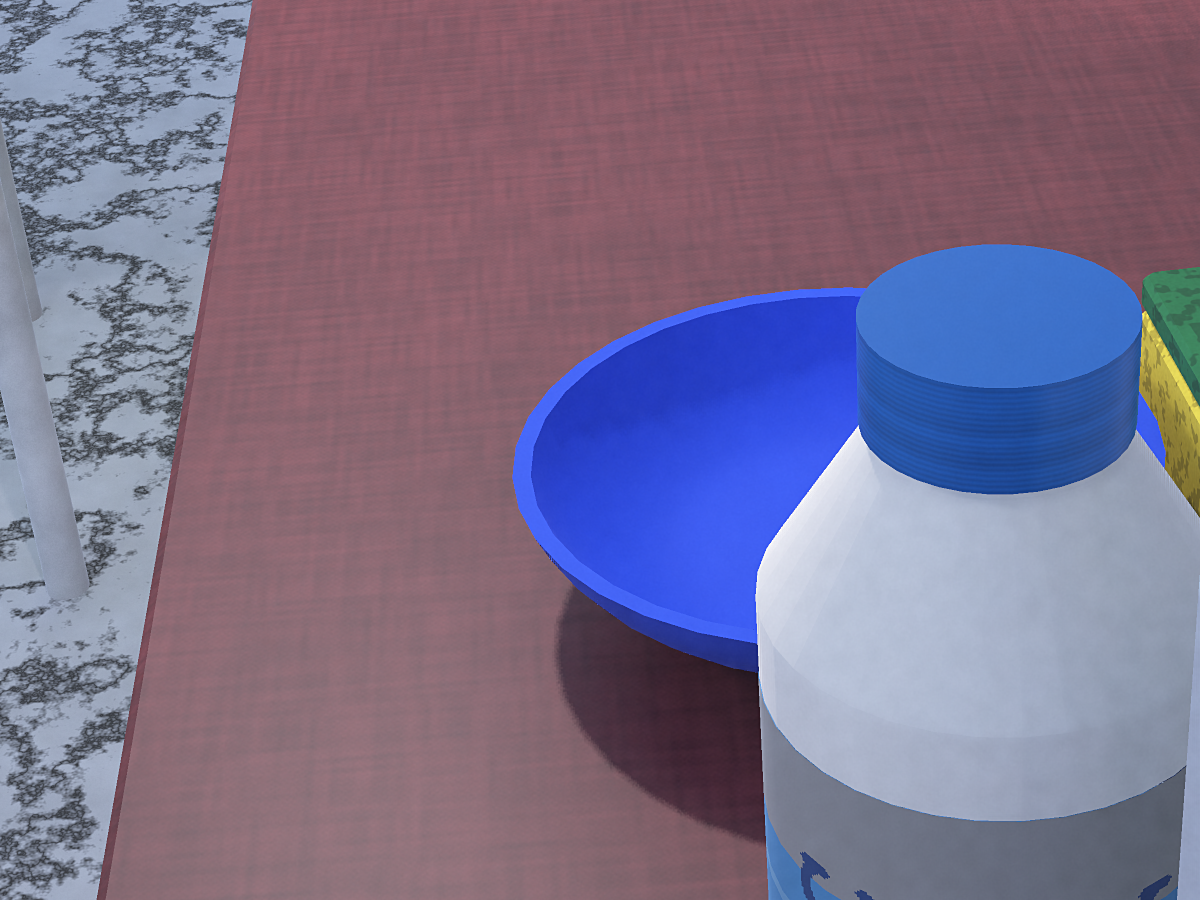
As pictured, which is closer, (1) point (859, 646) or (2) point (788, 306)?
(1) point (859, 646)

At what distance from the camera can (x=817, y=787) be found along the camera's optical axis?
0.288 meters

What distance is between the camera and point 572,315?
1.679 ft

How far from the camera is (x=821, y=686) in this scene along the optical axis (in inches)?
11.01

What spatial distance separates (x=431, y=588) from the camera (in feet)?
1.438

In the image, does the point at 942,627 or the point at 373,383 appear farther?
the point at 373,383

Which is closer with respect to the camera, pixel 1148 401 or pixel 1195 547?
pixel 1195 547

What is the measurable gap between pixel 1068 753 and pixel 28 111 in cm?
215.9

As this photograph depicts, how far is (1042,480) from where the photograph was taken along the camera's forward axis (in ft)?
0.879

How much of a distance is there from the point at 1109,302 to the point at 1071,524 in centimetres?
2.4

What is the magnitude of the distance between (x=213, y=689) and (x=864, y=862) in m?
0.160

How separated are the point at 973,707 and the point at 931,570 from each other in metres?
0.015

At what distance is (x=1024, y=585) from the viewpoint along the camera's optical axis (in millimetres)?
270

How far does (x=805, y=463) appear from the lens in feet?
1.493

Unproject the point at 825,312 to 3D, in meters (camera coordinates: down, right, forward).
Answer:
(-0.025, 0.040, 0.464)

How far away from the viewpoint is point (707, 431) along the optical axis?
1.501 ft

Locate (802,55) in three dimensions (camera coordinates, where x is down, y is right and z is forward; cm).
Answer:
(-9.2, 4.7, 60.5)

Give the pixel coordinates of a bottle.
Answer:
(983, 605)
